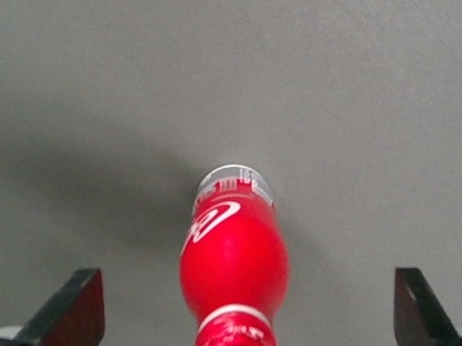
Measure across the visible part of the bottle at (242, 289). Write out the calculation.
Real span ≈ 4.3 cm
Edge pixels: (182, 289), (286, 289)
Apparent span = 286 − 182 = 104 px
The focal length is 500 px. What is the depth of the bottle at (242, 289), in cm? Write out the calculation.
Depth = focal length × real span ÷ apparent span = 500 × 4.3 ÷ 104 = 20.7 cm
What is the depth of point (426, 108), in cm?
34.5
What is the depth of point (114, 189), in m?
0.33
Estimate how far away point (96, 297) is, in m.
0.14
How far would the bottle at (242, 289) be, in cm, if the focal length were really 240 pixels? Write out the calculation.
Depth = focal length × real span ÷ apparent span = 240 × 4.3 ÷ 104 = 9.9 cm
